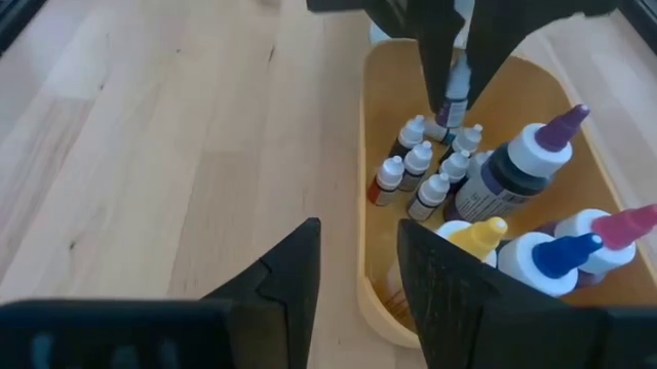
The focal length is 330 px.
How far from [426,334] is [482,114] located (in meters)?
0.240

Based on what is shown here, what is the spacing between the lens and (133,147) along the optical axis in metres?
0.252

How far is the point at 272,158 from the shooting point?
0.264 m

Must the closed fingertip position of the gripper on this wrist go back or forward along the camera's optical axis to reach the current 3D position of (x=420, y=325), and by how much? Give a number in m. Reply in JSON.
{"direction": "back", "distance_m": 0.021}

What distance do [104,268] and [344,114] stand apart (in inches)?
8.44

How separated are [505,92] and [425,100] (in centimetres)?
6.1

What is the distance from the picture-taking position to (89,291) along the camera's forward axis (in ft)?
0.638

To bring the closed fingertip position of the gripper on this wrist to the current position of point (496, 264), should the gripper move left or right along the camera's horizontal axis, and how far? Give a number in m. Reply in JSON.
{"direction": "right", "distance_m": 0.064}

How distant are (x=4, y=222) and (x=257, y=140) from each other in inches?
6.72

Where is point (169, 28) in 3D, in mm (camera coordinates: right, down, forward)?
(-163, -160, 334)

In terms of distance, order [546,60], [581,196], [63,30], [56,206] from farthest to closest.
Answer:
[546,60] > [63,30] > [56,206] > [581,196]

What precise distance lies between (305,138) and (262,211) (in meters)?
0.076

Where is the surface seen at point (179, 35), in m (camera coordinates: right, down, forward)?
(-0.152, -0.151, 0.330)

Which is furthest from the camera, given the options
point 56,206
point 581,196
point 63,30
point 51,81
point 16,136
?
point 63,30

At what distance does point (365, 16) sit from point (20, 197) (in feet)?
1.204

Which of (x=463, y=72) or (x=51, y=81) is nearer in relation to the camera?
(x=463, y=72)

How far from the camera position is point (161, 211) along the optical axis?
0.227 m

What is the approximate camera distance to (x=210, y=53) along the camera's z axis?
32.2 cm

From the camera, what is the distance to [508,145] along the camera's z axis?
18.7cm

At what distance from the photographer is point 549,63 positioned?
0.387 meters

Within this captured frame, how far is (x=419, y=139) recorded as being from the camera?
237mm

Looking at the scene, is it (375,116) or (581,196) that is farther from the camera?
(375,116)

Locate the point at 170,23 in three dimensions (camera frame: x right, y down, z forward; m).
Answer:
(-0.164, -0.167, 0.339)

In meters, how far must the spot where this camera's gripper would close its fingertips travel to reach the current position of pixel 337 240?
0.126

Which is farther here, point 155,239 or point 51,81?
point 51,81

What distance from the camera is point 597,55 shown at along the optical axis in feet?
1.341

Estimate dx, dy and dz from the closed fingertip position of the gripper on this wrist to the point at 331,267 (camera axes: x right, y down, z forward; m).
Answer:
(-0.010, 0.036, 0.113)
